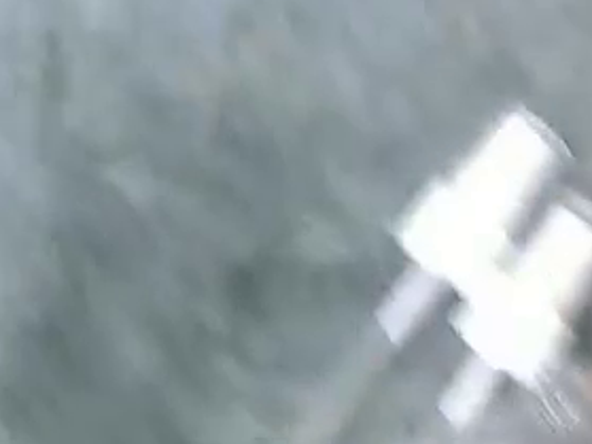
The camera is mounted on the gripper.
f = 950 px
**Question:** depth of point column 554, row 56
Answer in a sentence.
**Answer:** Its depth is about 23.0 centimeters.

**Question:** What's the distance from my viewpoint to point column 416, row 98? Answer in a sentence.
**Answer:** Its depth is about 23.5 centimeters.

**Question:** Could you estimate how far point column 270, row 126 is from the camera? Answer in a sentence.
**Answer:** The camera is 24.1 centimeters from point column 270, row 126.

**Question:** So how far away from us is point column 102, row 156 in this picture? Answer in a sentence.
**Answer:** That's 24.7 centimeters.

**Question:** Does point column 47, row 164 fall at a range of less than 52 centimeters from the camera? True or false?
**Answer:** True.

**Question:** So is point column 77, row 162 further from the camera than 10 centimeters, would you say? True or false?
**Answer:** True.

